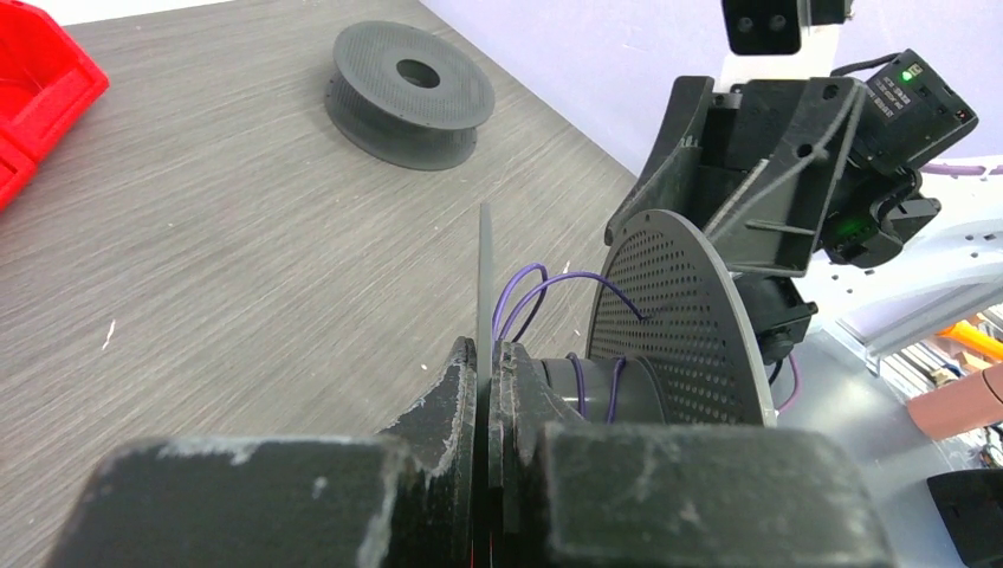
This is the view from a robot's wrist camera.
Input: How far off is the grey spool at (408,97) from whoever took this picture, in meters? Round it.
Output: 0.58 m
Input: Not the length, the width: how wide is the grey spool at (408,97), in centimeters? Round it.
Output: 17 cm
